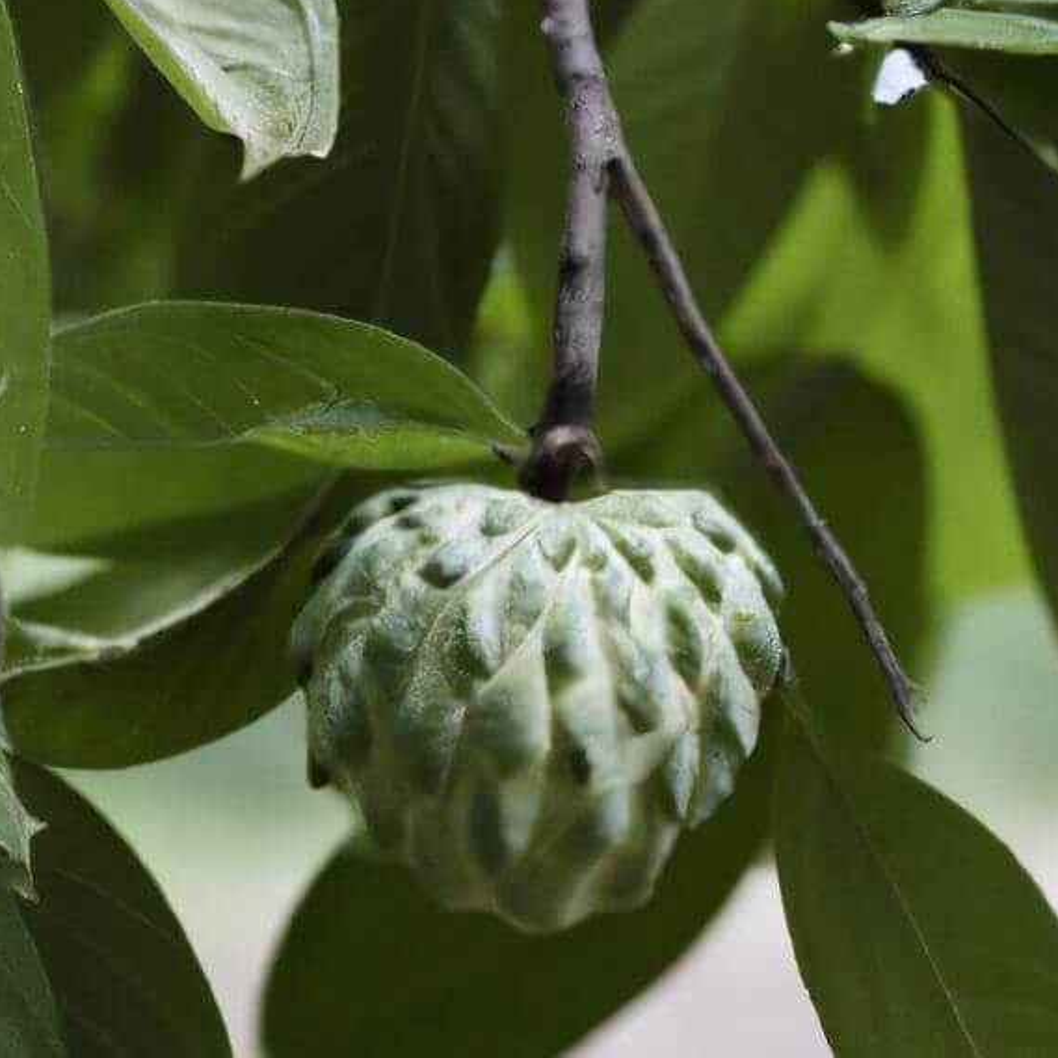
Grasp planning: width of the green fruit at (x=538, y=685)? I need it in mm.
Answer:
Something like 63 millimetres.
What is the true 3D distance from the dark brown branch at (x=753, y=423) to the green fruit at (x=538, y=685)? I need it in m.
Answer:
Around 0.053 metres, point to point.
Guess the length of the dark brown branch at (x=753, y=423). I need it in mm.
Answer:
around 89 millimetres
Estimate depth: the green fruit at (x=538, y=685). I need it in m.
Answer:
It's 0.375 metres away.
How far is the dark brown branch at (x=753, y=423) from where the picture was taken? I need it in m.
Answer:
The dark brown branch at (x=753, y=423) sits about 0.403 metres away.
